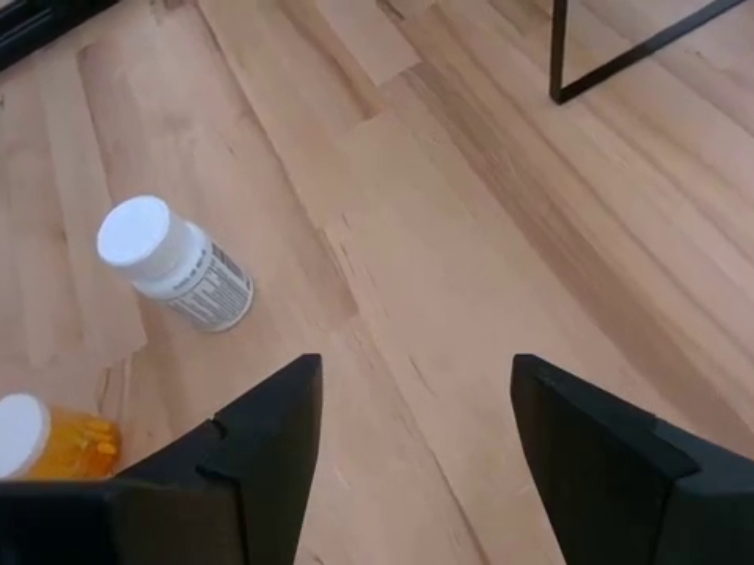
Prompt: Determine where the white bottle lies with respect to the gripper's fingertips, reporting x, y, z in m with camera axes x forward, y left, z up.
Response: (0.152, 0.124, 0.038)

